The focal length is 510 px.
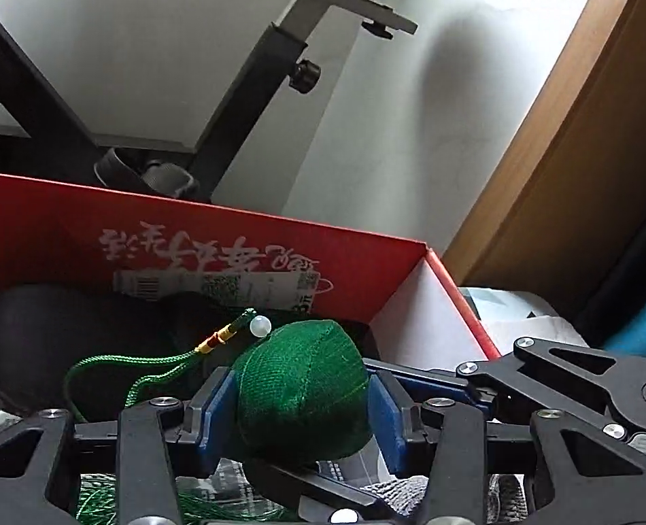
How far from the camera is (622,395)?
0.135m

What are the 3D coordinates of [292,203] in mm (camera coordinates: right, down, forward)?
(-73, -143, 1234)

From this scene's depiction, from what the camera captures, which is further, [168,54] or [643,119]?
[168,54]

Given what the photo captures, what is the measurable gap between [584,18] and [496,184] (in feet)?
0.821

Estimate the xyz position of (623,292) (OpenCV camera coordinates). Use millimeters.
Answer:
(516, 52, 762)

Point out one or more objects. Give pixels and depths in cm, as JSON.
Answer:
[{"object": "green knitted pouch", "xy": [303, 400], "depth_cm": 13.9}]

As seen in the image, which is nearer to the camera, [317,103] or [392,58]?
[392,58]

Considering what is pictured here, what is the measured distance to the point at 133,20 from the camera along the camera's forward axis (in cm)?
84.5

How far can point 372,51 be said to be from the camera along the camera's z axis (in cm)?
96.6

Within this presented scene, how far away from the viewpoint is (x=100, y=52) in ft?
2.824

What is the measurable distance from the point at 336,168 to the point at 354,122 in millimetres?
105

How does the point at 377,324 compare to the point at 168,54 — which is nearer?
the point at 377,324

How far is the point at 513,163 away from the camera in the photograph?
61.3cm

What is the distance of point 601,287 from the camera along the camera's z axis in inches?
31.07

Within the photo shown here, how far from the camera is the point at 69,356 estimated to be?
20.3cm

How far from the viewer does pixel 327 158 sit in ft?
3.602

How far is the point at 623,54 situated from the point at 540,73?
120 millimetres

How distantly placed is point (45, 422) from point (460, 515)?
0.245 ft
